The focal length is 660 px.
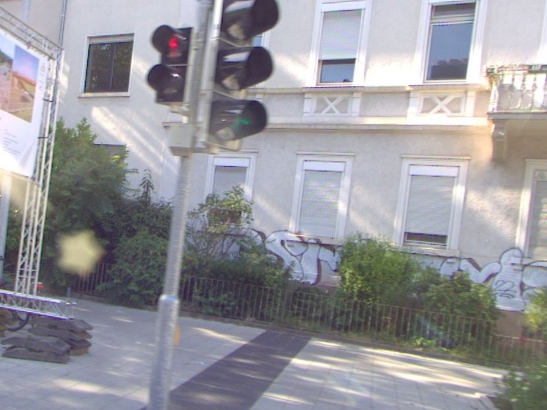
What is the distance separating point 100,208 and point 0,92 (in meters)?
7.15

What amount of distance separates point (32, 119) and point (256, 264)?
286 inches

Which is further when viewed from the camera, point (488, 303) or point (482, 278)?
point (482, 278)

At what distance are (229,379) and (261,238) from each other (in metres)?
9.33

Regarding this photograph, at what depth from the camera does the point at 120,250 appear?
14308mm

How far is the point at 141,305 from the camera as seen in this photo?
45.5 ft

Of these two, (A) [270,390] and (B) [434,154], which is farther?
(B) [434,154]

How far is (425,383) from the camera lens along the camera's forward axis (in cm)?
992

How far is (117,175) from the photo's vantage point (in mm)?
14403

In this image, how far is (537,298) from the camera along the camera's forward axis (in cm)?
1398

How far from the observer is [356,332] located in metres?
14.3

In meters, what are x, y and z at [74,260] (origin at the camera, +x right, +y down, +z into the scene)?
(-4.42, 1.17, 14.06)

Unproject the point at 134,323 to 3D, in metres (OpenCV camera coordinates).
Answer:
(-2.55, 2.10, 11.78)

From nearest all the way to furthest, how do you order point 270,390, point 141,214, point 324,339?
point 270,390, point 324,339, point 141,214

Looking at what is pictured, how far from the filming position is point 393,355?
12628mm

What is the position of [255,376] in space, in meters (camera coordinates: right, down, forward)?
(-0.24, 2.16, 8.55)

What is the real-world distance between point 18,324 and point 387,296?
7638 millimetres

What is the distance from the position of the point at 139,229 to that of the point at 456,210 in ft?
23.6

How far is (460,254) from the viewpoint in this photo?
15660 mm

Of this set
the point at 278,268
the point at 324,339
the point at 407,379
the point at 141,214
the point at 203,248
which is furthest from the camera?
the point at 203,248

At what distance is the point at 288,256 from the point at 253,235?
108cm

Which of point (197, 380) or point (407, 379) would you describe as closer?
point (197, 380)

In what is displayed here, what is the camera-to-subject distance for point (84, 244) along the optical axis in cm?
1398
